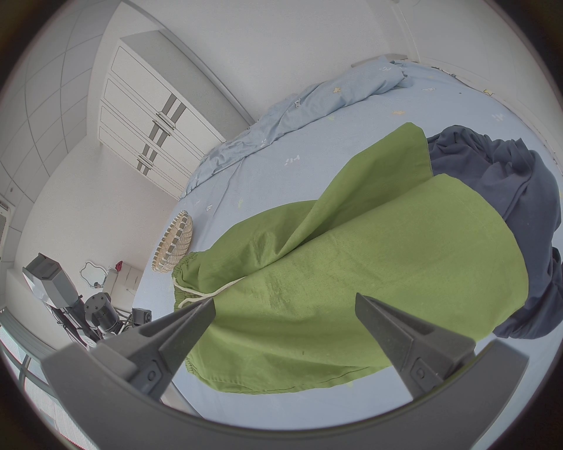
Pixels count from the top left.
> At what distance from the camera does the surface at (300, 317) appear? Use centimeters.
16.5 cm
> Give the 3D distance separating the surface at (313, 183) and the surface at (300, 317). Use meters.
0.259 m
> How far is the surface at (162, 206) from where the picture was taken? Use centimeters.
198.5 cm
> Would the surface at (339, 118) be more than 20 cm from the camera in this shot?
yep
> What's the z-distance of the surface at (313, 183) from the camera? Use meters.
0.319 m
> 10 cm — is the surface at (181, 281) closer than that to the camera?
nope
